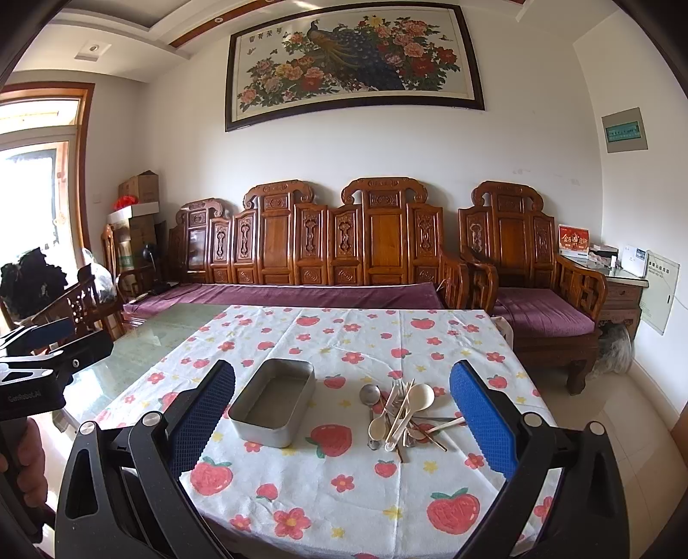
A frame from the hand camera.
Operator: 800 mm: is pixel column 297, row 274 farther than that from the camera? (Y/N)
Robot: Y.
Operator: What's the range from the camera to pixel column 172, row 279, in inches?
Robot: 74.4 in.
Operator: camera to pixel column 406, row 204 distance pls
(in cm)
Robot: 148.6 cm.
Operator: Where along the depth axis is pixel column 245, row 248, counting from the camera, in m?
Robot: 1.738 m.
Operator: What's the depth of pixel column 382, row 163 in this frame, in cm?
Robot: 149.3 cm.
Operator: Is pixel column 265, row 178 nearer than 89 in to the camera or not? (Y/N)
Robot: Y.
